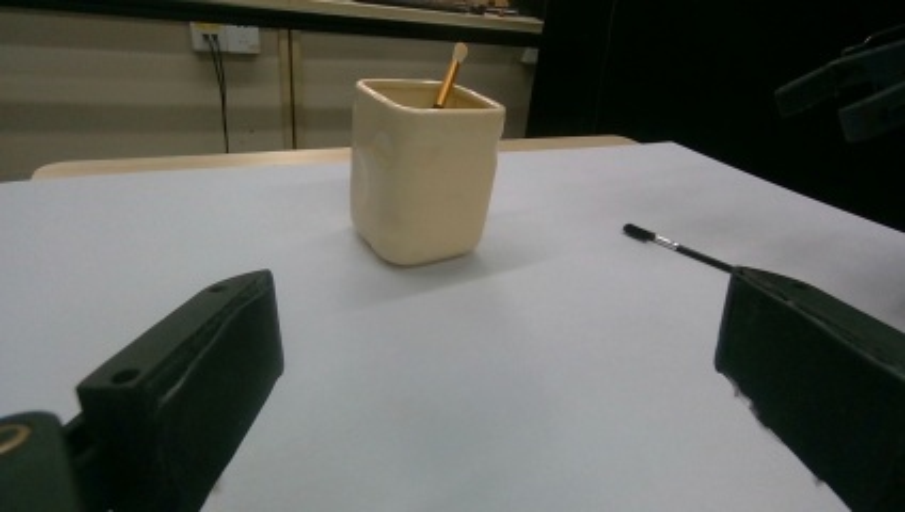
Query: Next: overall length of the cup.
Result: 13.5 centimetres
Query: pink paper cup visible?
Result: nope
